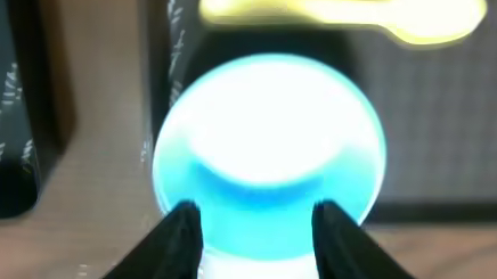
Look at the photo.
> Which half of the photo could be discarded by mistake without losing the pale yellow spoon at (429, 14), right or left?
left
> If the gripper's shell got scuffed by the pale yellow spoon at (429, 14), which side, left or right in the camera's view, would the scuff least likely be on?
left
